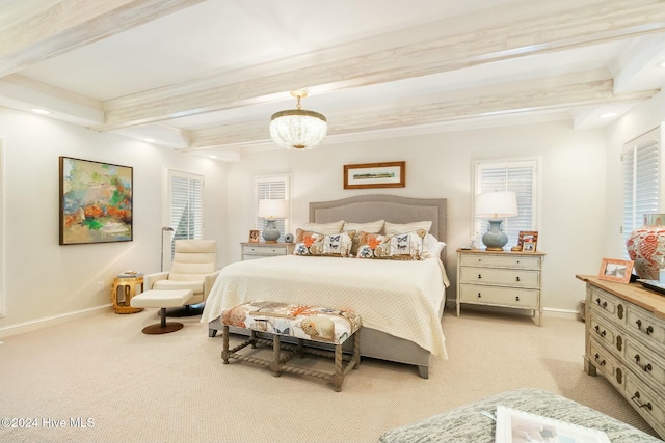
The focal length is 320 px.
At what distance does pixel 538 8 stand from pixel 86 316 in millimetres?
5428

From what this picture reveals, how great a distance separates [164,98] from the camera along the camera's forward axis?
3533 mm

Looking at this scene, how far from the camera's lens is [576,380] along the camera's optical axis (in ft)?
7.89

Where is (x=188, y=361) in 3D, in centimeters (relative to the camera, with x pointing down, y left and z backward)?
(119, 122, -272)

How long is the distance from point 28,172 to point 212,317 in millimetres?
2599

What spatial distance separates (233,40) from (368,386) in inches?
111

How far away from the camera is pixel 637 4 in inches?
73.1

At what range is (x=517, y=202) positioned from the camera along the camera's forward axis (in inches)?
165

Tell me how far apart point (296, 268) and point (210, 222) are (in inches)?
131

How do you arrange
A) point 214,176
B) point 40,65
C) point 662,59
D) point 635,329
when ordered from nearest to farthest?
point 635,329, point 662,59, point 40,65, point 214,176

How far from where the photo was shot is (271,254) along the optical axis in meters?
5.15

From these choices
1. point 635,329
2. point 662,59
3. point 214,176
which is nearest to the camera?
point 635,329

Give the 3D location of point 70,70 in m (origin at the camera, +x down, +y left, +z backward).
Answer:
(-1.43, 2.47, -3.03)

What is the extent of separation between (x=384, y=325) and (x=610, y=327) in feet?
4.90

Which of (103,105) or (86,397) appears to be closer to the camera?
(86,397)

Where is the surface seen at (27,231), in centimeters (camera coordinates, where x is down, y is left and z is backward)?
(11, 331, -349)

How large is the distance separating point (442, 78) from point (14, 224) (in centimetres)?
466

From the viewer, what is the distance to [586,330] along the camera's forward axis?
253 cm

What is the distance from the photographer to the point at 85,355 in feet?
9.28

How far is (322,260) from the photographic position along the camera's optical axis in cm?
368

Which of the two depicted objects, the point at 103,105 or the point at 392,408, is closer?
the point at 392,408

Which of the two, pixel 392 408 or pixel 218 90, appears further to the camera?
pixel 218 90

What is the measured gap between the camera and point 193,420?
192 centimetres
